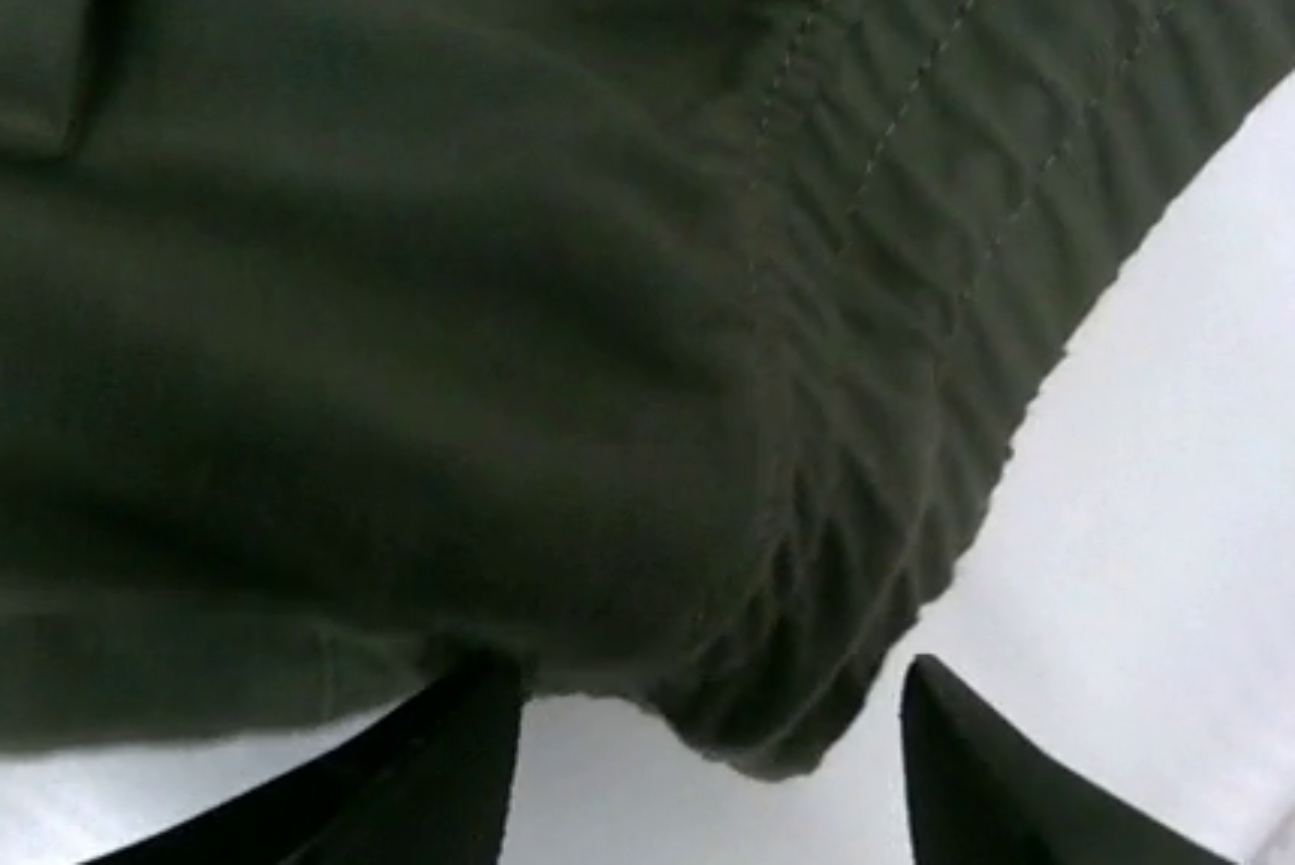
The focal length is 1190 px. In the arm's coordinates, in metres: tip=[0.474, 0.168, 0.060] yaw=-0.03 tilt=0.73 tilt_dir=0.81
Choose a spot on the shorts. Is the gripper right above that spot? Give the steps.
Shorts: pixel (365, 260)
Spot straight below the gripper: (573, 563)
Gap right in the picture ≈ -0.031 m
Gap up in the picture ≈ 0.051 m
Picture right, in the arm's axes = (cos(yaw), sin(yaw)) = (cos(-0.03), sin(-0.03)) = (1.000, -0.030)
Picture up, in the arm's axes = (-sin(yaw), cos(yaw)) = (0.030, 1.000)
Move = gap right × picture right + gap up × picture up = -0.031 × (1.000, -0.030) + 0.051 × (0.030, 1.000) = (-0.029, 0.052) m
New position = tip + move = (0.474, 0.168) + (-0.029, 0.052) = (0.445, 0.220) m
Distance to move = √((-0.029)² + 0.052²) = 0.060 m
Lined up (within 0.02 m)? 0.060 ≥ 0.02, so no
